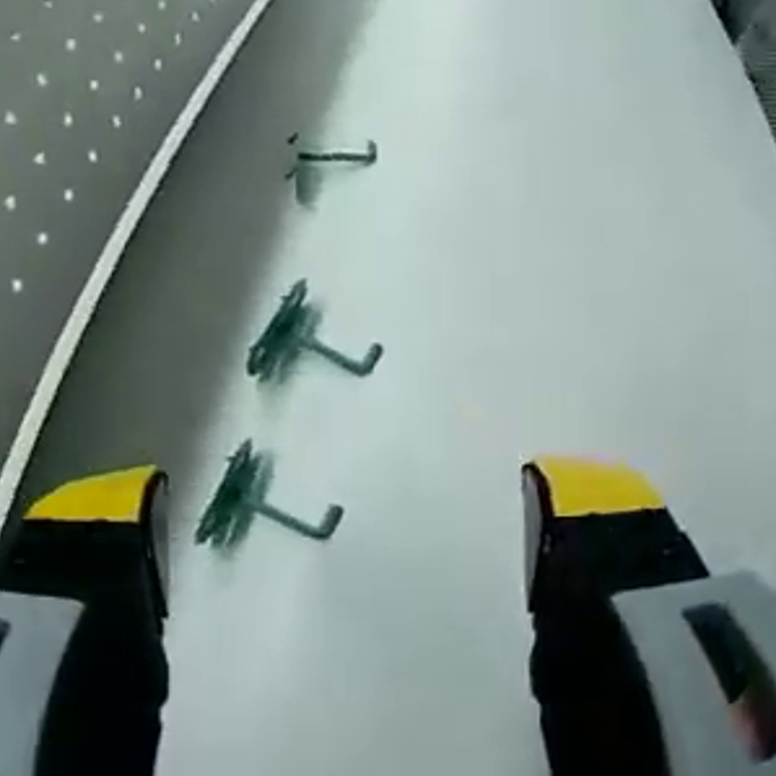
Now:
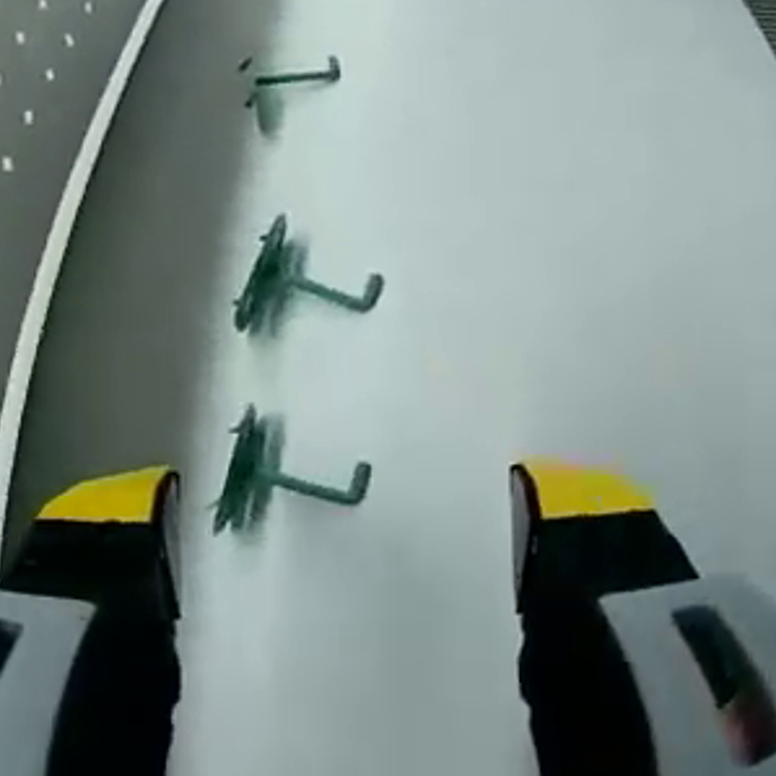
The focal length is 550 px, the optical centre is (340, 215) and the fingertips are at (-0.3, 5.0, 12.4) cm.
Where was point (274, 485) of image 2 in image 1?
[256, 512]
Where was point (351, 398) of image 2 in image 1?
[343, 448]
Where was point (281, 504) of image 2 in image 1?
[260, 530]
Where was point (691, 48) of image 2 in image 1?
[707, 155]
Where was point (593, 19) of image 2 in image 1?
[618, 122]
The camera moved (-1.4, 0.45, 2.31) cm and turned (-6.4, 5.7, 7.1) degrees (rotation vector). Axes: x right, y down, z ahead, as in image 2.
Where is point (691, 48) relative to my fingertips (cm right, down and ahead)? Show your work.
In image 1: (707, 155)
Lens distortion: significant, but it mostly cancels in the depth
Corrected for the turn = (707, 155) rotated by (6.4, -5.7, -7.1) degrees = (626, 57)
Disparity in x = 626 - 691 = -65 px
Pixels from centre = 626 - 340 = 286 px
Depth = (focal length · move right - pixels from centre · move ahead) / disparity = (550 · (-1.4) - 286 · 2.31) / (-65) = (-770 - 660.66) / (-65) = -1430.66 / (-65) = 22.0 cm
Right of the camera ≈ 17.2 cm
Down from the camera ≈ -8.2 cm
From the fingertips = (right, down, depth) - fingertips = (17.2, -8.2, 22.0) - (-0.3, 5.0, 12.4) = (17.5, -13.2, 9.6) cm
Would the fingertips close on that exact spot? no
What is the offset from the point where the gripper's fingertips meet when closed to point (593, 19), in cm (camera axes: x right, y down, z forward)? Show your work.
In image 1: (618, 122)
Lens distortion: significant, but it mostly cancels in the depth
Corrected for the turn = (618, 122) rotated by (6.4, -5.7, -7.1) degrees = (542, 33)
Disparity in x = 542 - 593 = -51 px
Pixels from centre = 542 - 340 = 202 px
Depth = (focal length · move right - pixels from centre · move ahead) / disparity = (550 · (-1.4) - 202 · 2.31) / (-51) = (-770 - 466.62) / (-51) = -1236.62 / (-51) = 24.2 cm
Right of the camera ≈ 12.6 cm
Down from the camera ≈ -9.8 cm
From the fingertips = (right, down, depth) - fingertips = (12.6, -9.8, 24.2) - (-0.3, 5.0, 12.4) = (12.9, -14.8, 11.8) cm
Would the fingertips close on that exact spot? no
